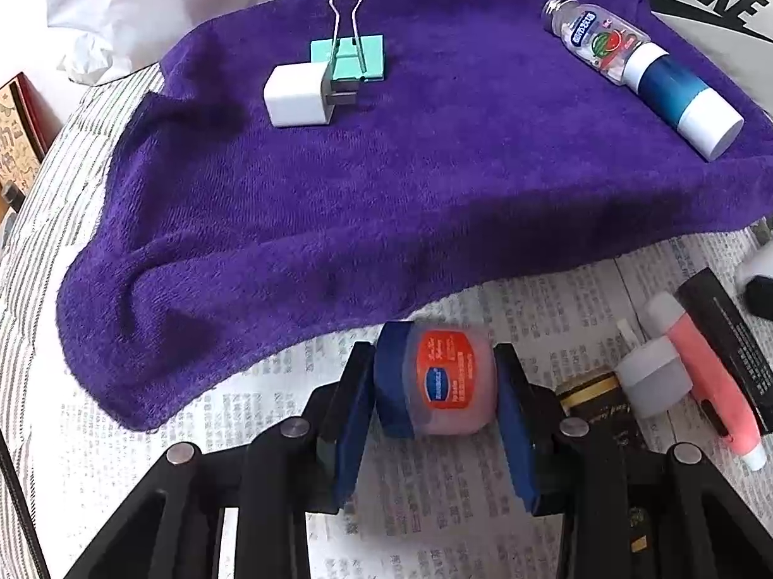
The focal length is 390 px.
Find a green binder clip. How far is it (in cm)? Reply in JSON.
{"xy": [356, 58], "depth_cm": 19.1}
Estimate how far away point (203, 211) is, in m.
0.13
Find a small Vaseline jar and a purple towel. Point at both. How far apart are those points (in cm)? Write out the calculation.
Small Vaseline jar: at (437, 380), depth ~ 10.3 cm
Purple towel: at (493, 158), depth ~ 16.9 cm
Gap across the image ~ 8.2 cm
Depth gap = 16.9 - 10.3 = 6.6 cm
Straight-line distance = sqrt(gap across the image**2 + depth gap**2) = sqrt(8.2**2 + 6.6**2) = 10.5 cm
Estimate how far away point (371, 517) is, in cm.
9.8
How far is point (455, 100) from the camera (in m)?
0.19
